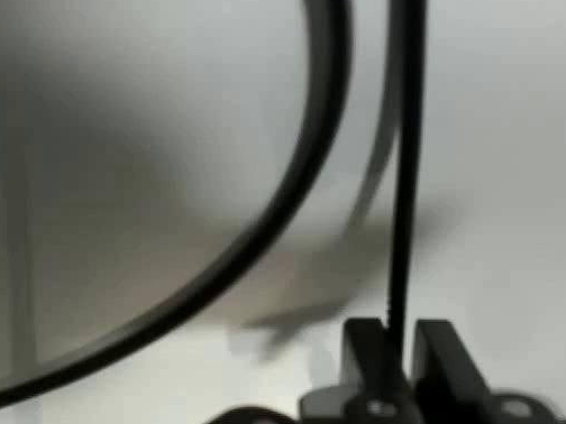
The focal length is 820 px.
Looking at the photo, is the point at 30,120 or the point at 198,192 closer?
the point at 30,120

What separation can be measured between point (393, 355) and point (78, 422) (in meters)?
0.10

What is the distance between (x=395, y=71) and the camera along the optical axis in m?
0.13

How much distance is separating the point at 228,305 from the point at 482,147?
0.06m

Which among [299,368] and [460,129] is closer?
[460,129]

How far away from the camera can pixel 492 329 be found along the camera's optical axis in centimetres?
22.6

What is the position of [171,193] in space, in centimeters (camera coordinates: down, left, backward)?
(-0.3, 2.0, -14.7)

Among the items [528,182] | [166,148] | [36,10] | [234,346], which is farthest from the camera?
[234,346]

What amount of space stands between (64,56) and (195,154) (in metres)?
0.03

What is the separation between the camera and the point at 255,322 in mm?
192

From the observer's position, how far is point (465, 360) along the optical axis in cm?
14.7

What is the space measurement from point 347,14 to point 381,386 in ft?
0.20

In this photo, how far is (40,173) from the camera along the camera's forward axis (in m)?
0.14

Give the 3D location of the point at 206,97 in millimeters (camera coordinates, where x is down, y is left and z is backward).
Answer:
(-18, 12, -130)

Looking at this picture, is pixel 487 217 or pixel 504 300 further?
pixel 504 300

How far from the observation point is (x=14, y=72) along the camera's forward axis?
11.8cm

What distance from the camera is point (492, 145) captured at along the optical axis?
0.515 ft

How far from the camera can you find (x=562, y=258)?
20.1cm

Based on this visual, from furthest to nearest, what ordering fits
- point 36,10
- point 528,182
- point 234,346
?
point 234,346 → point 528,182 → point 36,10

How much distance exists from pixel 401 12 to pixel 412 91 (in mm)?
16

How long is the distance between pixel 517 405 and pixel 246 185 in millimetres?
59

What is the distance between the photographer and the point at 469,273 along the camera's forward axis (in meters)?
0.20

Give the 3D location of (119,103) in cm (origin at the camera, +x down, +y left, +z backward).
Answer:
(-1.6, 2.5, -12.7)
